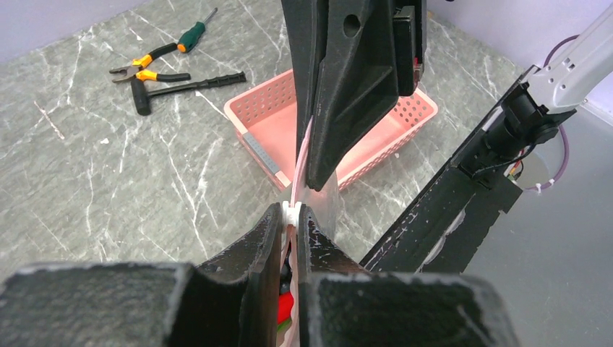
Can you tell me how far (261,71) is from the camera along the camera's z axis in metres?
0.627

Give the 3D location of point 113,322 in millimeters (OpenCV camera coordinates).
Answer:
(-19, 15, 30)

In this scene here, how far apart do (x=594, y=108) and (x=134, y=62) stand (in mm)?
964

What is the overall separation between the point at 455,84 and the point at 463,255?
37.9 centimetres

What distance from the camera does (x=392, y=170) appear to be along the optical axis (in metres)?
0.550

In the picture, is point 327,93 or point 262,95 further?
point 262,95

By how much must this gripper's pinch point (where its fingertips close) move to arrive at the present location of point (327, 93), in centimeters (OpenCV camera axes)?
(1.7, -5.7, 0.2)

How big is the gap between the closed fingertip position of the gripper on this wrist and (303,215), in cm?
2.2

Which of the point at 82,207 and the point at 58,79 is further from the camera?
the point at 58,79

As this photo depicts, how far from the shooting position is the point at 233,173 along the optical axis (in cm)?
51.4

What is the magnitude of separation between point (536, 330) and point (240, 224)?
0.461 meters

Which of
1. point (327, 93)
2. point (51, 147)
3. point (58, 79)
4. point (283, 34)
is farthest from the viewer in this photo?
point (283, 34)

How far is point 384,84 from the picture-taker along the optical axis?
17.8cm

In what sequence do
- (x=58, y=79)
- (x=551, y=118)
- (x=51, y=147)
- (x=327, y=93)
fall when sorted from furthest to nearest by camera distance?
(x=58, y=79) → (x=51, y=147) → (x=551, y=118) → (x=327, y=93)

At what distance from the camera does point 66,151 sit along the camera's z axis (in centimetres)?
50.0

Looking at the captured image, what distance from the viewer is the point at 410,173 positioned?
21.75 inches

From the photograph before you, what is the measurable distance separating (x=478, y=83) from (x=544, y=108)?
25.2 cm

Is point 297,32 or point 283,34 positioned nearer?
point 297,32

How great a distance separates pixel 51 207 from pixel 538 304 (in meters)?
0.744

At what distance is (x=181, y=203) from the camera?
1.578 ft

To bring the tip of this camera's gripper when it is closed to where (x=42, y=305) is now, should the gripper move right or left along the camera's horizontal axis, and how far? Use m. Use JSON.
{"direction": "left", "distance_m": 0.021}

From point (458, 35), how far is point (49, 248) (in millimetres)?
912

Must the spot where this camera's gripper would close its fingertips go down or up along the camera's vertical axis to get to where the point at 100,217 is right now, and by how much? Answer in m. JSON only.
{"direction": "down", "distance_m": 0.045}

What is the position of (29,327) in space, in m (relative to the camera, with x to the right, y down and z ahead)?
(-0.027, 0.015, 0.030)

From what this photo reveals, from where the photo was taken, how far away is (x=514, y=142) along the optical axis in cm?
52.6

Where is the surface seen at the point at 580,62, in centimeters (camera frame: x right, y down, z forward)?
(35.5, -14.6, 39.8)

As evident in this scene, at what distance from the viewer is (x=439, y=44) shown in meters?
0.729
